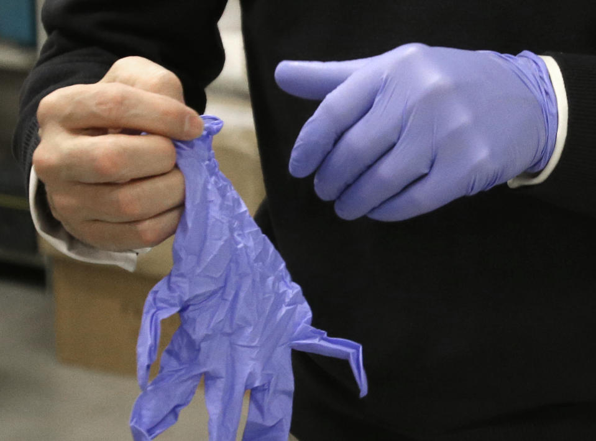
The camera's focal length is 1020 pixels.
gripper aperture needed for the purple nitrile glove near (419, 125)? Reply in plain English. About 100 mm, judging by the image.
